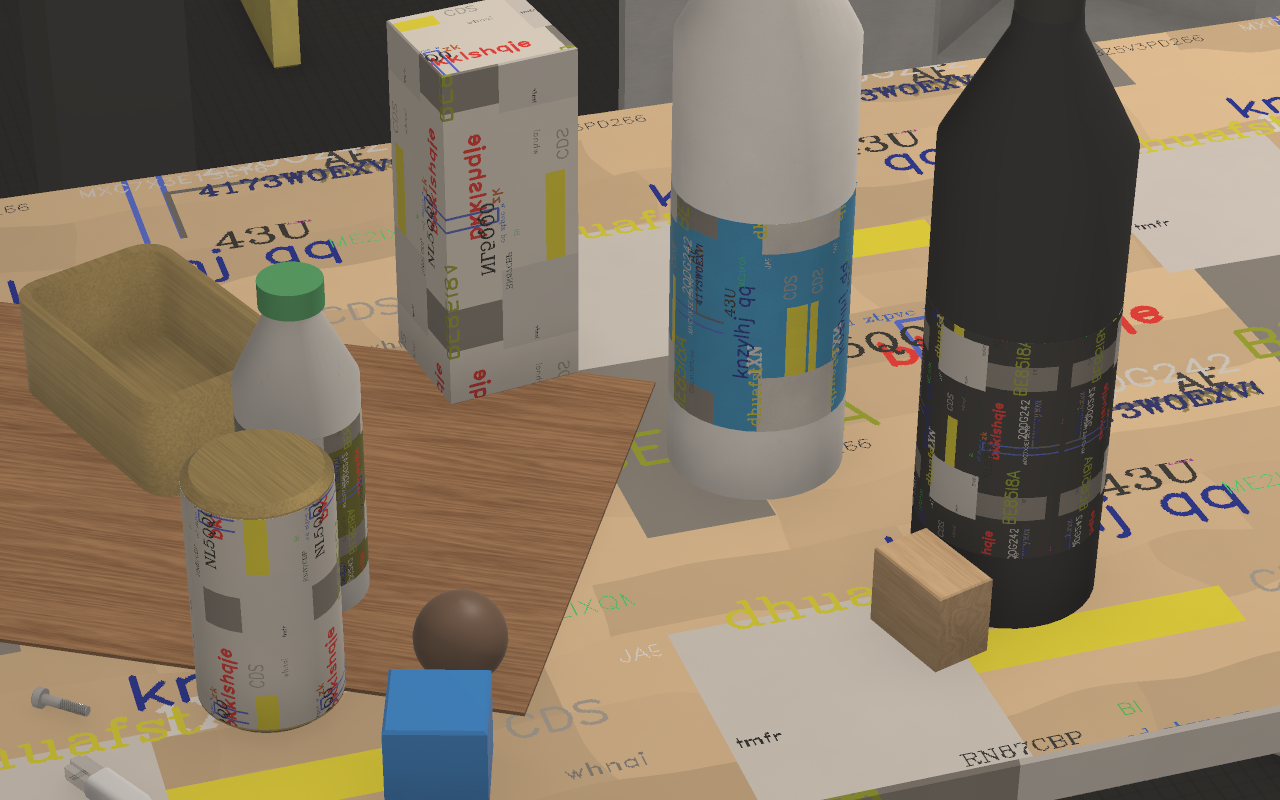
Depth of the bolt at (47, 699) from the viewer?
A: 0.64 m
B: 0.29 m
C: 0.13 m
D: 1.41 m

D

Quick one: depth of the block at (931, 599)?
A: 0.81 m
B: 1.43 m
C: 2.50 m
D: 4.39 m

B

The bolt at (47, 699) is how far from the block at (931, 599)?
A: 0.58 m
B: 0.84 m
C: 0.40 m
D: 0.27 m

C

